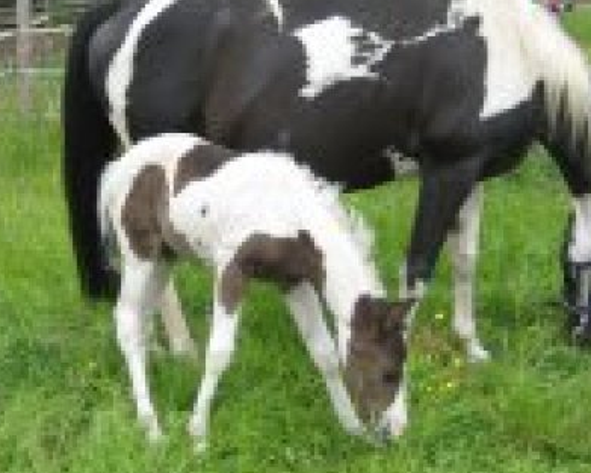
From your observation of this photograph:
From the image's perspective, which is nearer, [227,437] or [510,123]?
[227,437]

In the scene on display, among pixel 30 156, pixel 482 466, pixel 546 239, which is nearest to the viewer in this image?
pixel 482 466

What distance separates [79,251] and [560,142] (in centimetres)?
208

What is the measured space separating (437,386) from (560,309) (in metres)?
1.31

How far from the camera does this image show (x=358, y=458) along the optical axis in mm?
4375

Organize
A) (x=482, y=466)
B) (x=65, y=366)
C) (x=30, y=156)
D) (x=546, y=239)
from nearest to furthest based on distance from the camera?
(x=482, y=466) < (x=65, y=366) < (x=546, y=239) < (x=30, y=156)

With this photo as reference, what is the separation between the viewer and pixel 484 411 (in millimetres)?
4796

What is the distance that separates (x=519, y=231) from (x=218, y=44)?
7.90 feet

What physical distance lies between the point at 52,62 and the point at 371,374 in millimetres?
11600

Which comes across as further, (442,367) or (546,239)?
(546,239)

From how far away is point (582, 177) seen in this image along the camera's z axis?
5617mm

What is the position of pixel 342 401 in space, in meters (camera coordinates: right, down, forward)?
(0.16, 0.56, 4.64)

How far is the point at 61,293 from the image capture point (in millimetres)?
6242

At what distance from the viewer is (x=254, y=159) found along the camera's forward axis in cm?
475

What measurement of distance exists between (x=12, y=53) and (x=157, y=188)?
1277 centimetres

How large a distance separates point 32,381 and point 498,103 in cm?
207

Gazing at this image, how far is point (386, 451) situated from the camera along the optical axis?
4403 millimetres

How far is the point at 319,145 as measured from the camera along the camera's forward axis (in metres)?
5.49

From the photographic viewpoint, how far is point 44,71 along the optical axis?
12.7m

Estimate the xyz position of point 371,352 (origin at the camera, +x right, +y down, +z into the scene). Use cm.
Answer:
(24, 37, 438)

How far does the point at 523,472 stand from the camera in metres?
4.27

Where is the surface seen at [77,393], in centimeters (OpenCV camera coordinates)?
(-78, 56, 491)

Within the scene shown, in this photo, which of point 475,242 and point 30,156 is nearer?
point 475,242
